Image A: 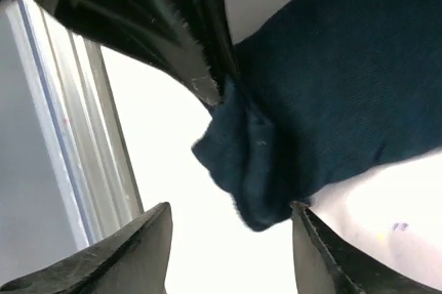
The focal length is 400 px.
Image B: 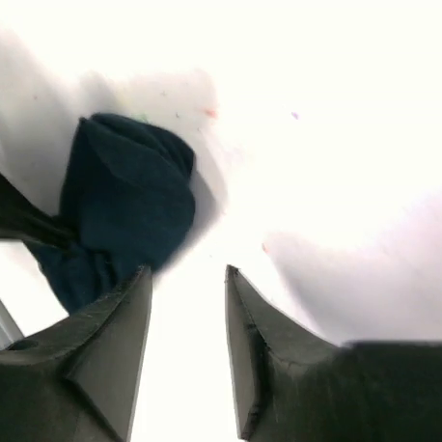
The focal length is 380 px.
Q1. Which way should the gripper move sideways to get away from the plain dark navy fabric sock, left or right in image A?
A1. left

